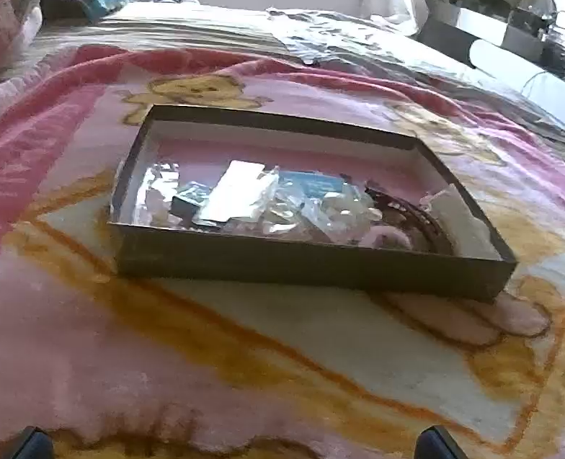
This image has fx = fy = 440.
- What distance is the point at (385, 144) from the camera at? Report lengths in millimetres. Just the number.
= 489
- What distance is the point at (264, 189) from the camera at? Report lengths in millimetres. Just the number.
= 311
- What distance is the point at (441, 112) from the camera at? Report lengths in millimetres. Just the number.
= 779
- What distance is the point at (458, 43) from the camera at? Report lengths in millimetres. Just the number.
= 2394
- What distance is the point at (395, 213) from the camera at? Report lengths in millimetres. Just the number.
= 348
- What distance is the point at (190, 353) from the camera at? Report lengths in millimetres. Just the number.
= 227
